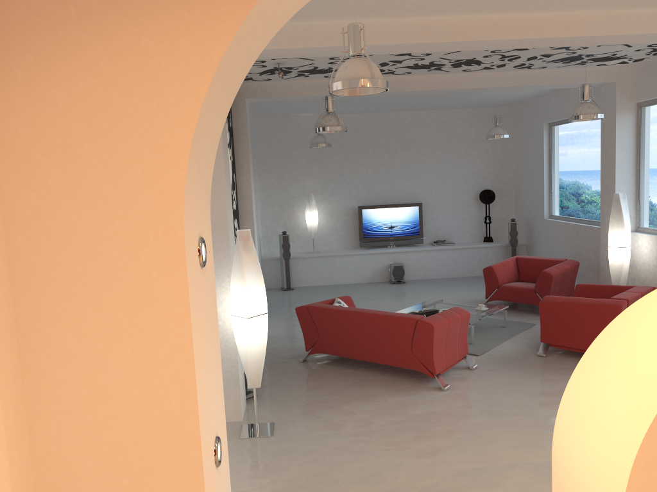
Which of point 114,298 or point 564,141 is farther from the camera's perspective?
point 564,141

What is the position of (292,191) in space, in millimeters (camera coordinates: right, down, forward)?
(-755, -1150, 12070)

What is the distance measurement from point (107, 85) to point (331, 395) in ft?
15.2

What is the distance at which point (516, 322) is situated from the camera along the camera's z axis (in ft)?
26.5

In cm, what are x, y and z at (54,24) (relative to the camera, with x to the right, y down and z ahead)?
(-75, -60, 155)

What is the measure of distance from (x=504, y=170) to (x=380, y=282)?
3644 millimetres

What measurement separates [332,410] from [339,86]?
10.4 ft

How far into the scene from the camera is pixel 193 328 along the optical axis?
1.69 meters

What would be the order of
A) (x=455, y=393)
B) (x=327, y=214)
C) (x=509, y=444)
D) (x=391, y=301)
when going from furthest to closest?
(x=327, y=214) → (x=391, y=301) → (x=455, y=393) → (x=509, y=444)

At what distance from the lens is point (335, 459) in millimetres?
4432

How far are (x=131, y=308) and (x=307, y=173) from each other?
34.6 ft

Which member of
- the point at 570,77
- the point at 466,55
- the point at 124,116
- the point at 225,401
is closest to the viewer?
the point at 124,116

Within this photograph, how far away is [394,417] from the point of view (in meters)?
5.14

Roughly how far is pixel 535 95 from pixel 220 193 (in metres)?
7.64

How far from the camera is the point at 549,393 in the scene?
18.1 ft

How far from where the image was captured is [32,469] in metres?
1.69

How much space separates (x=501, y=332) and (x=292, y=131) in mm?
6380

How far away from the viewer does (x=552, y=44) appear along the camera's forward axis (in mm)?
5267

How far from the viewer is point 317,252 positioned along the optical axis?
11872 mm

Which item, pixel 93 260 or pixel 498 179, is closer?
pixel 93 260

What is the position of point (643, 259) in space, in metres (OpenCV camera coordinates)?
(4.32, 0.18, 7.81)

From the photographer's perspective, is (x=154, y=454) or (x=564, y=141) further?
(x=564, y=141)

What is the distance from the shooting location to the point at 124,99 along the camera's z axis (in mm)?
1583
